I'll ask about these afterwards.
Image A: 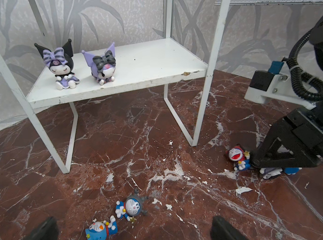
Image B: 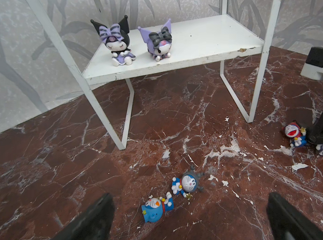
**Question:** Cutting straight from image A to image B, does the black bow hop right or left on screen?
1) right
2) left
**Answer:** 1)

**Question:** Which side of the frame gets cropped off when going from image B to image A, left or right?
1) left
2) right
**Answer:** 1)

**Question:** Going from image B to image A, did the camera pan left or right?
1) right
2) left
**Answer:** 1)

